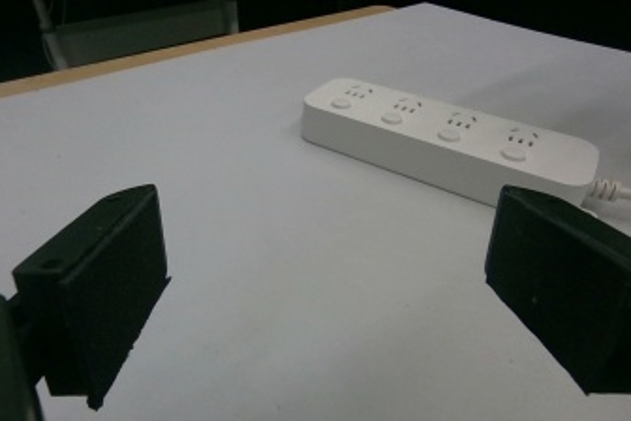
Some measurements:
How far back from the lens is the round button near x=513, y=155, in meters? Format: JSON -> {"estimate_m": 0.259}
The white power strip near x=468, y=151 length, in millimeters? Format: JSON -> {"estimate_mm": 194}
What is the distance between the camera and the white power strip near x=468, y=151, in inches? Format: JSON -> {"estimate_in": 10.4}
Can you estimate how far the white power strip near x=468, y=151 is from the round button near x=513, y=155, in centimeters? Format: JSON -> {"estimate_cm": 2.7}
